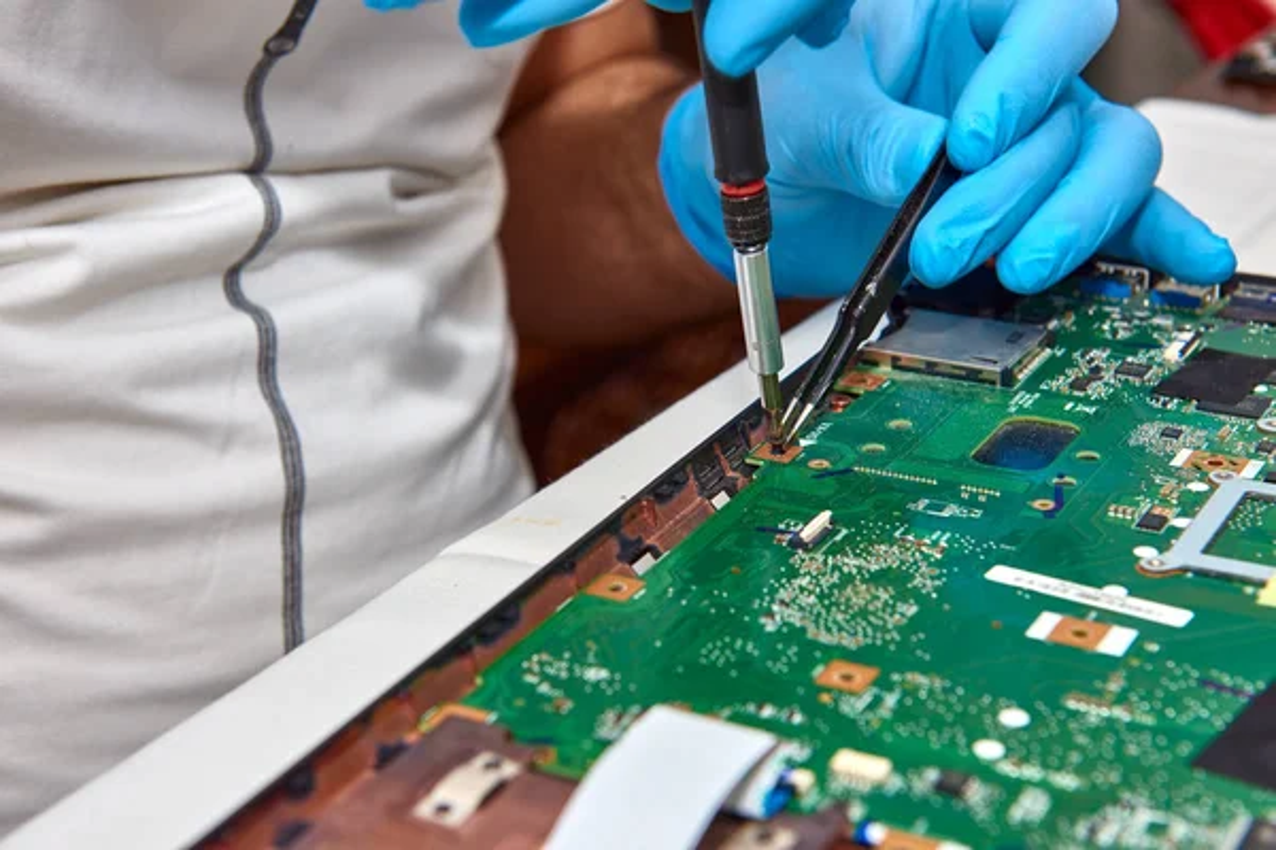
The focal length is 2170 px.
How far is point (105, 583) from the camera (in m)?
0.58
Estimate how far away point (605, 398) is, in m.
0.82
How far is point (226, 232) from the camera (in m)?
0.59
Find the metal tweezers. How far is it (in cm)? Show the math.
Pixel: (868, 296)
Edges: (781, 447), (947, 154)
Span in the image = sqrt((947 - 781)**2 + (447 - 154)**2) = 337 px
True span ~ 8.8 cm
Depth = focal length * true span / span in the image = 2170 * 8.8 / 337 = 56.7 cm
